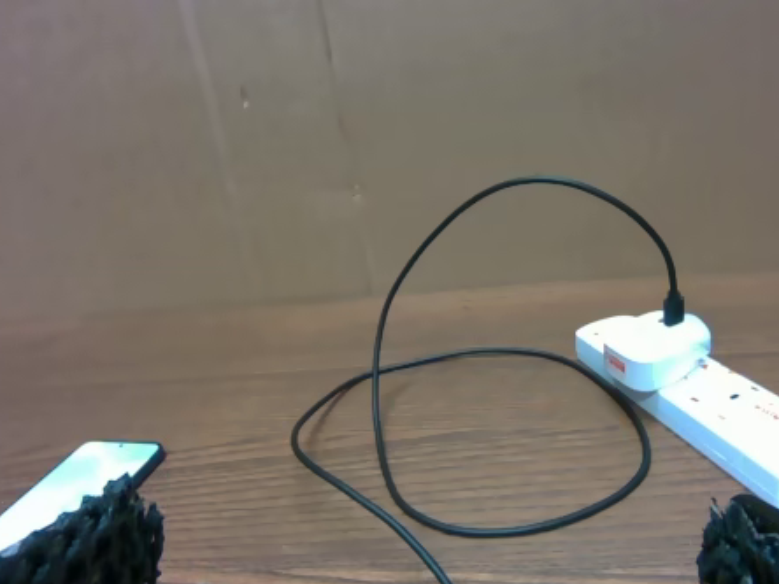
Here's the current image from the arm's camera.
Q: How far ahead along the tool axis is the phone from the TCP (millimetres)?
A: 263 millimeters
Q: To grab the phone, do I steer left or right?
A: left
